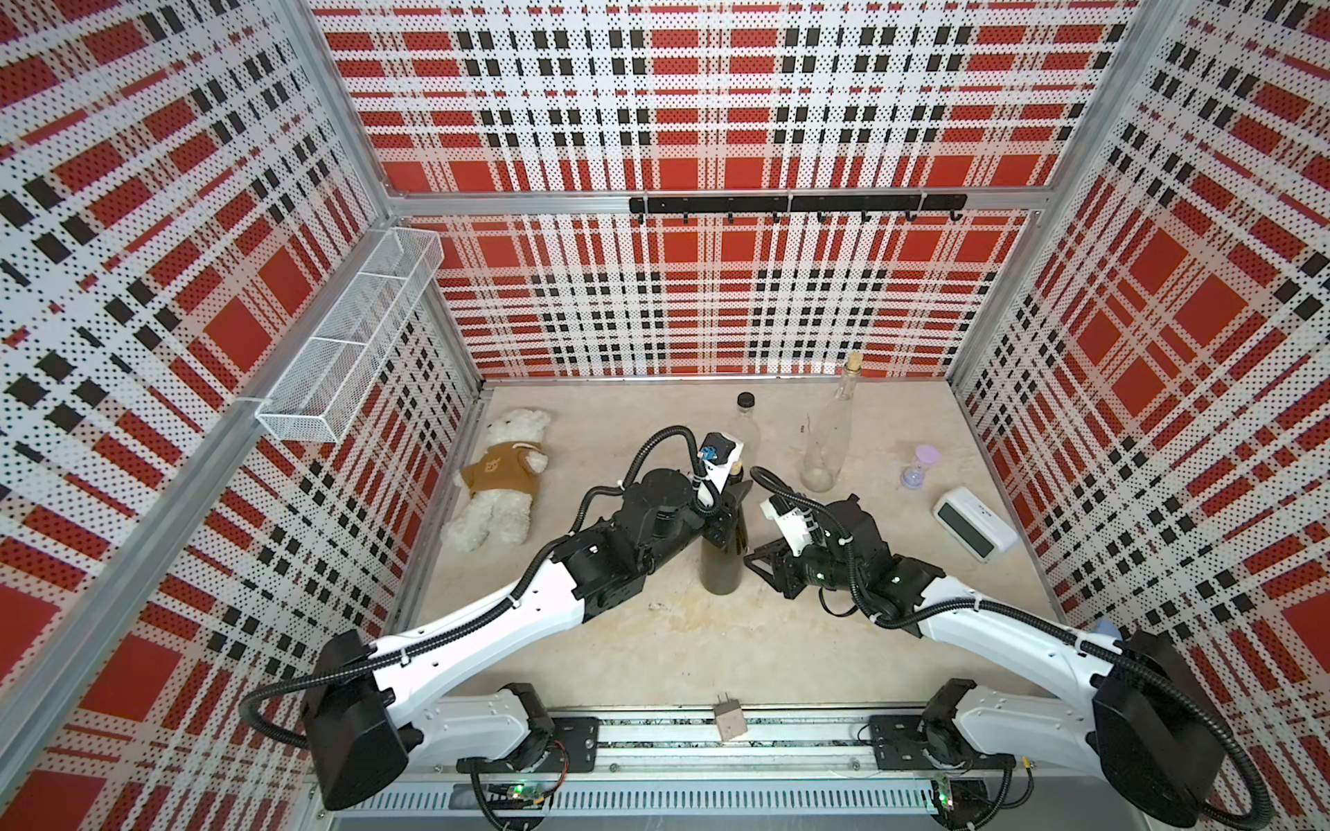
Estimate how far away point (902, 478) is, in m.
1.046
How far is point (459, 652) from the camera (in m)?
0.438
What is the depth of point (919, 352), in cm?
122.1
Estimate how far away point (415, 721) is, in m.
0.435
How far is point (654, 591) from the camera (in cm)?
91.0
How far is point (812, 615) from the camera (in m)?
0.884
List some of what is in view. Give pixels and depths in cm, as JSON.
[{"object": "small clear black-capped bottle", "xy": [745, 400], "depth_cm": 84.3}, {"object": "white rectangular device", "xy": [957, 511], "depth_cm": 93.1}, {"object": "small beige plug adapter", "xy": [731, 721], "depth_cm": 75.0}, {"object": "white teddy bear brown shirt", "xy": [499, 483], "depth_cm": 98.1}]
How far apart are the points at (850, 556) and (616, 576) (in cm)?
28.9
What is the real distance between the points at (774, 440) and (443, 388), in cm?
75.6
